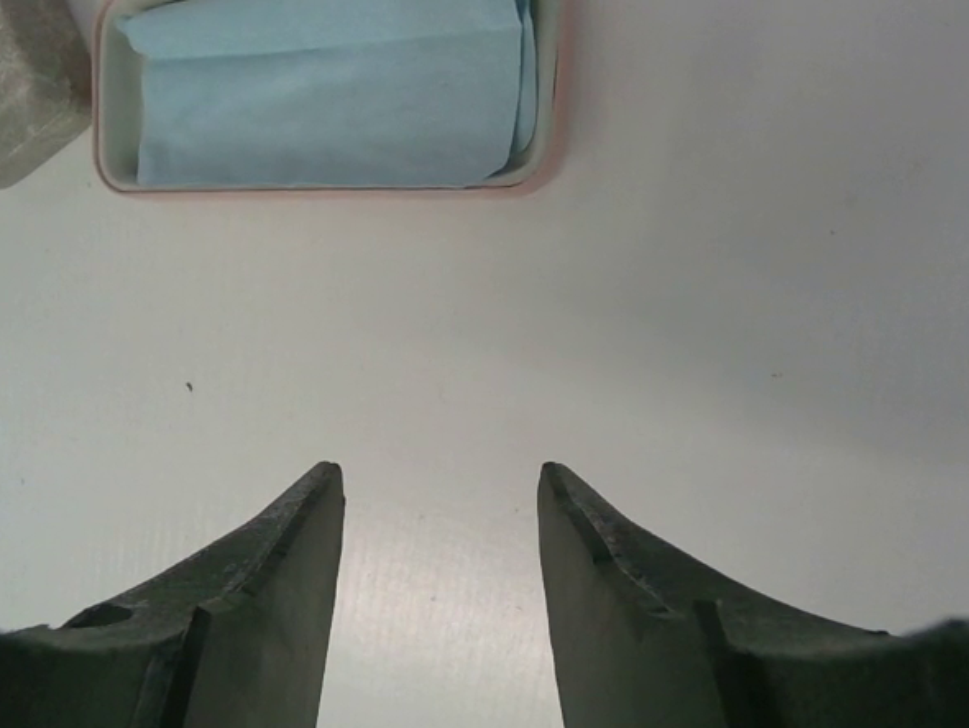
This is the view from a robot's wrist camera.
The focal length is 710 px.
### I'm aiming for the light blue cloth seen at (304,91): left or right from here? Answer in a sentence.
With the gripper as reference, the light blue cloth seen at (304,91) sits to the left.

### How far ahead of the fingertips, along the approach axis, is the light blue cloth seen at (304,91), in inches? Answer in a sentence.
The forward distance from the fingertips along the tool axis to the light blue cloth seen at (304,91) is 5.4 in.

